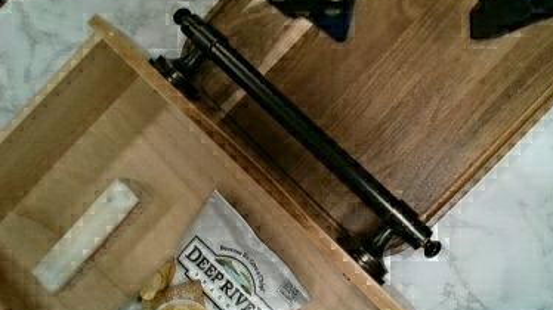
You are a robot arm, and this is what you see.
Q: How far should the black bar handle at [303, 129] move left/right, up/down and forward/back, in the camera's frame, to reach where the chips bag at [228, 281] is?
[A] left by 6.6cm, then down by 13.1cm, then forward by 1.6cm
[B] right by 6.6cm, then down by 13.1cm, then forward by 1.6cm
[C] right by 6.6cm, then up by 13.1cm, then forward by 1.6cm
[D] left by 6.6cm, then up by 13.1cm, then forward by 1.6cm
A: A
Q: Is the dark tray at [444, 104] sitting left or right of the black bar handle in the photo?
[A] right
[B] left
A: A
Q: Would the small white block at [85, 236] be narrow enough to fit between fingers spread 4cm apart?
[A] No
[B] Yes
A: B
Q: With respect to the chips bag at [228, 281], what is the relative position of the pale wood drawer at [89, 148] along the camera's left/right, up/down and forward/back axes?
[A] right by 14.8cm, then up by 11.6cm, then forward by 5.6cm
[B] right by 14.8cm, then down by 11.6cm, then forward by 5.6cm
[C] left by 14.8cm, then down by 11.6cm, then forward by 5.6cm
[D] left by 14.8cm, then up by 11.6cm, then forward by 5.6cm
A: D
